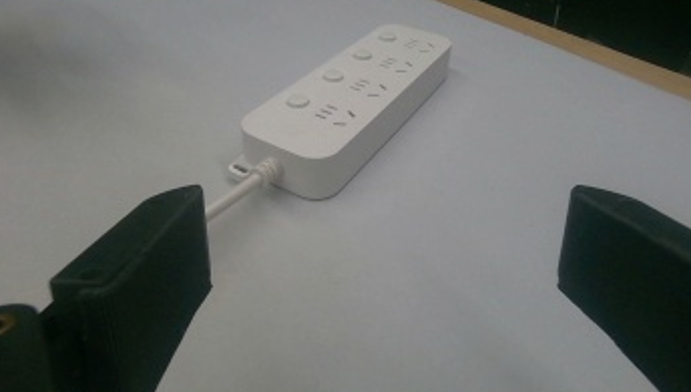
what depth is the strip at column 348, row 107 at 27.9 centimetres
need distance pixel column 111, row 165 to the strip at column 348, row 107 15.6 centimetres
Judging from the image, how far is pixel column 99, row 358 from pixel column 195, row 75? 34.3 centimetres
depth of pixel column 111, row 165 27.4 centimetres
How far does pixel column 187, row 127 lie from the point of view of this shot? 30.9 centimetres
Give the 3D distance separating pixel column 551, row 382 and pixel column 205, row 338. 14.9 centimetres
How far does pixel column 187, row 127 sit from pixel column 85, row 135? 6.9 centimetres
